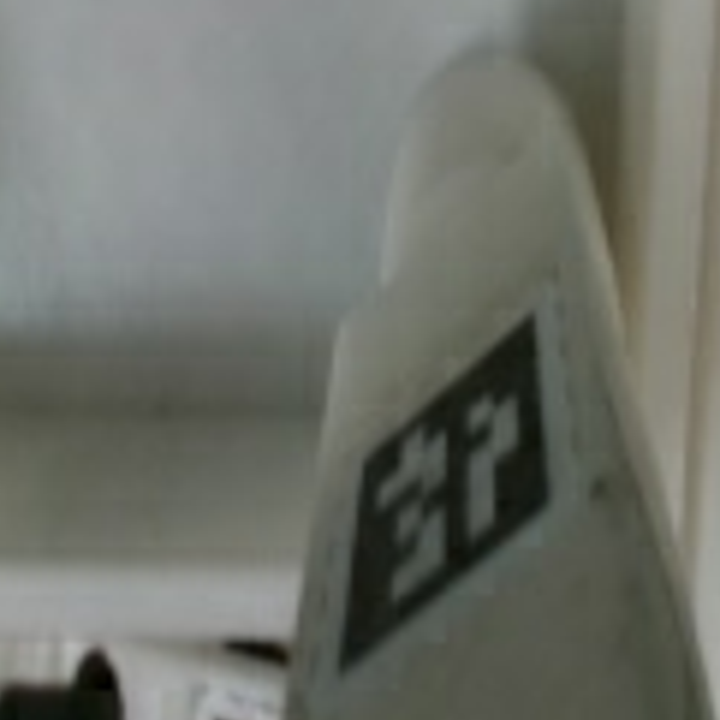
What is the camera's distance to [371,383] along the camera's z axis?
0.348ft

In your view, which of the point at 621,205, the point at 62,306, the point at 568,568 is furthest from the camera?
the point at 62,306

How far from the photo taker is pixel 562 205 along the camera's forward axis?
0.108 meters

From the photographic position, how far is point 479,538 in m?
0.081

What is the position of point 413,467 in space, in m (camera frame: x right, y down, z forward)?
(0.005, 0.006, 0.093)

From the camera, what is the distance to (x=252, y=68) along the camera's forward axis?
146mm

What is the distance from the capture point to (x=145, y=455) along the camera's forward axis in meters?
0.154

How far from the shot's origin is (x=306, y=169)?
0.149m

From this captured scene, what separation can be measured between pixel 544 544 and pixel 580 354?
0.017m

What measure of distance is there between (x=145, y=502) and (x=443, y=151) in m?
0.055

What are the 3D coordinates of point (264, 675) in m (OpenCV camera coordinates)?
(-0.014, 0.026, 0.144)

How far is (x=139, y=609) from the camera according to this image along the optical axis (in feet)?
0.463

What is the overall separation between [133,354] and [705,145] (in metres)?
0.093

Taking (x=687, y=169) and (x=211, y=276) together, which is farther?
(x=211, y=276)

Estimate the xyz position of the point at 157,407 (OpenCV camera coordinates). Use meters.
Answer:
(-0.033, 0.004, 0.161)

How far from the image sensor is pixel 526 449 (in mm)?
84

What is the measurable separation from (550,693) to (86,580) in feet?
0.297

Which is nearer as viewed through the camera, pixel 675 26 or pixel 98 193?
pixel 675 26

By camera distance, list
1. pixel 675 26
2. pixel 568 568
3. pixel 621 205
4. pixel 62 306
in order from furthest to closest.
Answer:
pixel 62 306, pixel 621 205, pixel 675 26, pixel 568 568

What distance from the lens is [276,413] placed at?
0.524 ft

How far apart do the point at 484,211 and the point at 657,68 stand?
0.025 m

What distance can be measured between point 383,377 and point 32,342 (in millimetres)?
78

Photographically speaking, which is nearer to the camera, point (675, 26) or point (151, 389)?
point (675, 26)
